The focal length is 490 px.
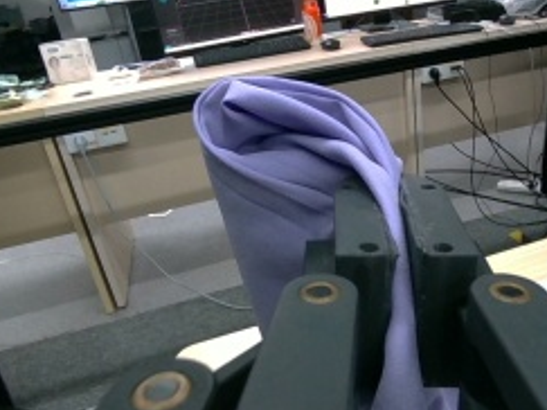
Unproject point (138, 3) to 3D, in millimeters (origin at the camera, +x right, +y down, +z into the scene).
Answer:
(-1167, -1770, 4392)

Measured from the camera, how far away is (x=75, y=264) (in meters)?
2.25

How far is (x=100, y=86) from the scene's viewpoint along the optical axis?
66.76 inches

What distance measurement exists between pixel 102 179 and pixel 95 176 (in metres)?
0.02

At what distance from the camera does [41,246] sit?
245.4 centimetres

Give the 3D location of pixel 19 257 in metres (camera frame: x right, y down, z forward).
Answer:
(-1.126, 0.233, 2.380)

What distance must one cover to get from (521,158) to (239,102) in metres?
2.02

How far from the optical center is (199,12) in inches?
72.66

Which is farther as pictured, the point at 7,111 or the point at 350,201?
the point at 7,111

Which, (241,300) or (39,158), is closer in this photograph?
(39,158)

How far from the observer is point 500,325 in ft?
0.20

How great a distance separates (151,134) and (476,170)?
1.38m

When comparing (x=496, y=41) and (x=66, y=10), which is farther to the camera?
(x=66, y=10)

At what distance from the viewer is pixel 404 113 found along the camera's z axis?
178.6 centimetres

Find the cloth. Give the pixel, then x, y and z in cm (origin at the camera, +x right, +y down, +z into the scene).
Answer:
(289, 165), at (0.4, -1.0, 12.6)

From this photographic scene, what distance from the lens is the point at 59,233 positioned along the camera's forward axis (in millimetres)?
1722

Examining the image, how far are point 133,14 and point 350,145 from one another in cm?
479.2

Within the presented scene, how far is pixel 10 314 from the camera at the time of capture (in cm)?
198.1
